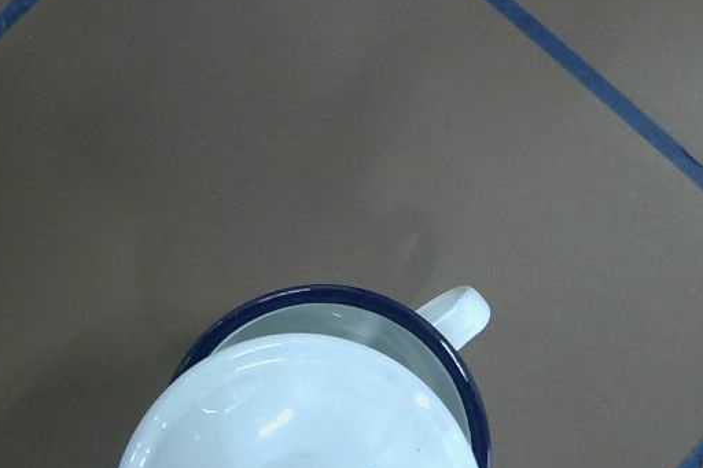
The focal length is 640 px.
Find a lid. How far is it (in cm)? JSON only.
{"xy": [298, 450], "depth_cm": 16.2}
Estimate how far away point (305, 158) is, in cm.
31.5
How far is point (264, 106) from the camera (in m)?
0.318
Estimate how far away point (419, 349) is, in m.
0.215
